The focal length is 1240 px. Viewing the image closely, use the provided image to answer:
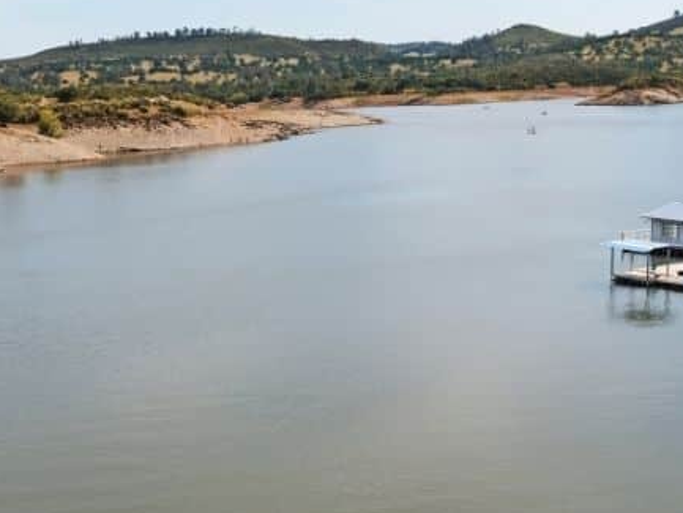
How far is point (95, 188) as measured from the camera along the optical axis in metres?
71.2

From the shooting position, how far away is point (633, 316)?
35129 mm

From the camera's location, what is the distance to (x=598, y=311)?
116 feet

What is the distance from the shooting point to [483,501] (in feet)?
62.3

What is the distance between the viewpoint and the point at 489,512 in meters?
18.5
